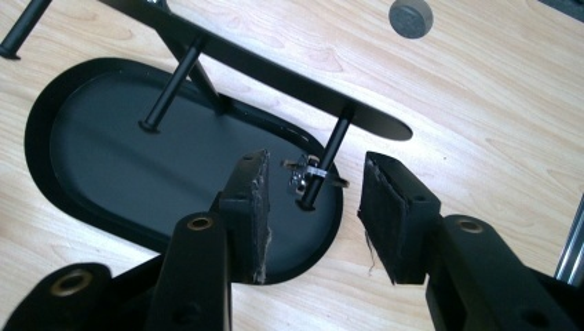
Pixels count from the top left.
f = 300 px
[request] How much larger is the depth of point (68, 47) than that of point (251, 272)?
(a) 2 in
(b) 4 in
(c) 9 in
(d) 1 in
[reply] (c) 9 in
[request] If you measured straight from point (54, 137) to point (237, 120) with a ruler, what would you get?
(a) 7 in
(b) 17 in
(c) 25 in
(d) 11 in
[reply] (a) 7 in
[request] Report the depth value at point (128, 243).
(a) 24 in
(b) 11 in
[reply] (b) 11 in
